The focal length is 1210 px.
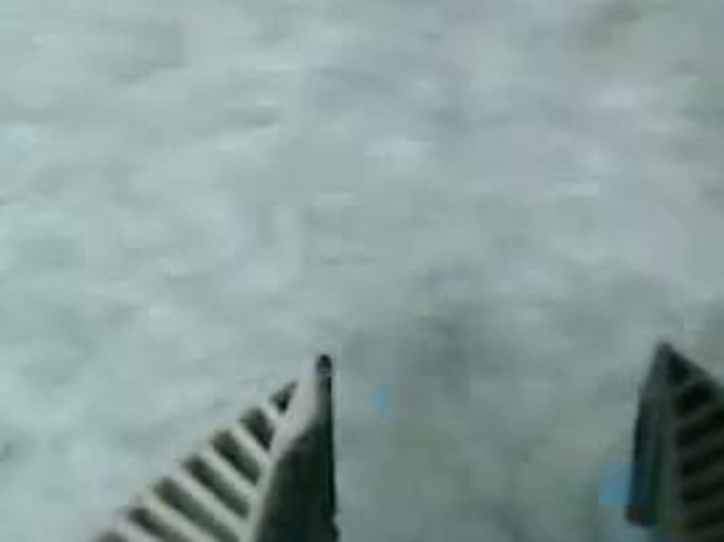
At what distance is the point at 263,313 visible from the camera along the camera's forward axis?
6.53 inches

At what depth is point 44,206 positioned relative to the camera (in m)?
0.171

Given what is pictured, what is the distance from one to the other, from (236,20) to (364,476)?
0.216 ft

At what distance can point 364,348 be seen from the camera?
16.4 centimetres

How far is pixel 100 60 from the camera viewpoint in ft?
0.565

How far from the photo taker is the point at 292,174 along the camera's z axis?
0.551 feet

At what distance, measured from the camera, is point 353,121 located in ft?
0.550

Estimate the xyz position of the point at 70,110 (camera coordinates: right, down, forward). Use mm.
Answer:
(-41, -23, 172)

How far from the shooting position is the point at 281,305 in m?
0.166

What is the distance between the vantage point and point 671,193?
163 mm

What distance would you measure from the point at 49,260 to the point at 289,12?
4.8 centimetres

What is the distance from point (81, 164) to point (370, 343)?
0.156ft

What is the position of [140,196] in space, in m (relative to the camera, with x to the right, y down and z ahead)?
(-0.031, -0.010, 0.170)

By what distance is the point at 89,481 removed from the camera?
16.5cm

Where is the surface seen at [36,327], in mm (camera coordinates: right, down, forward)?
(-44, 7, 169)

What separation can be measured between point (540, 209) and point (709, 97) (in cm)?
2.8

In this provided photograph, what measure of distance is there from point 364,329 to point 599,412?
0.108ft

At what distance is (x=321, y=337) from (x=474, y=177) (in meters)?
0.030
